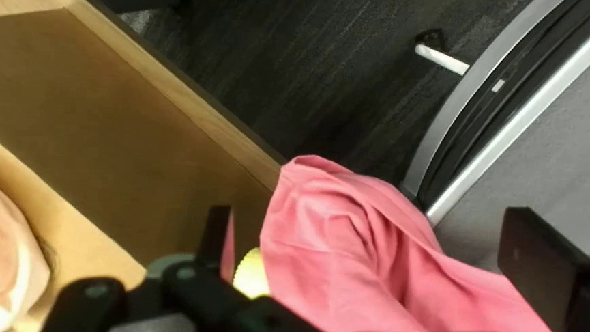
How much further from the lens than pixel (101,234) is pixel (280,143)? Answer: I'd say 104.8 centimeters.
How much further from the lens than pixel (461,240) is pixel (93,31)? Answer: I'd say 38.6 centimeters.
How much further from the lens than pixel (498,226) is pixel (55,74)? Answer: I'd say 28.0 centimeters.
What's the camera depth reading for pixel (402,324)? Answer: About 23.1 centimeters.
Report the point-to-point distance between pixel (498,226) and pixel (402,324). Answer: Around 7.7 centimeters.
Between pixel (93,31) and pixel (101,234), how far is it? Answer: Estimated: 34.6 centimeters.
